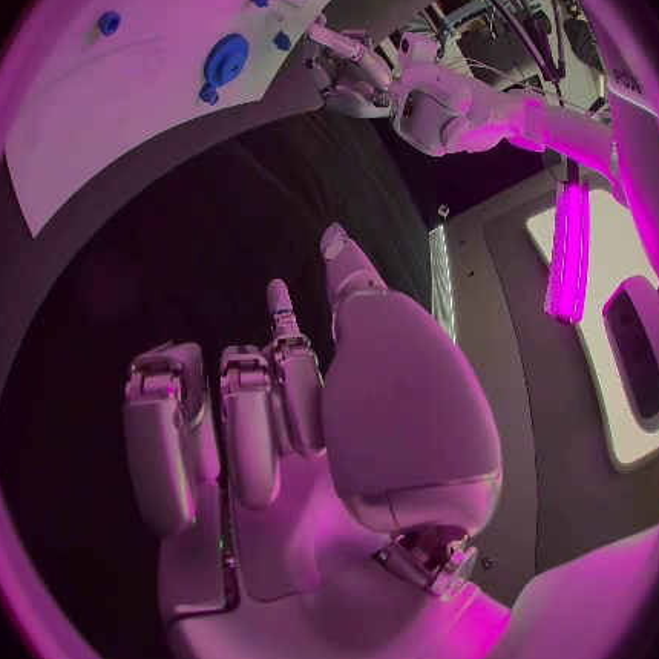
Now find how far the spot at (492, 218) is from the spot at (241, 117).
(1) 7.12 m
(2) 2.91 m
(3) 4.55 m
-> 2
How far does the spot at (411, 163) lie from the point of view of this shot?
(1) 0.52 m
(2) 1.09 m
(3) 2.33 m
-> 3
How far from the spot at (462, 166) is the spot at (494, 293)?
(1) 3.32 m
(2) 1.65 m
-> 2
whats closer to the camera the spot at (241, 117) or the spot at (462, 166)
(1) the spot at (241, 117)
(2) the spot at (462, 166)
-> 1
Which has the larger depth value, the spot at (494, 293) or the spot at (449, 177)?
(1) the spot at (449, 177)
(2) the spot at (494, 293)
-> 1
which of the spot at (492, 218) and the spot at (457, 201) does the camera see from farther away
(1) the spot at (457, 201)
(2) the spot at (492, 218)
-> 1
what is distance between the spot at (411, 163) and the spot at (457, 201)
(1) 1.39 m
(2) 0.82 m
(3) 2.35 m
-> 2
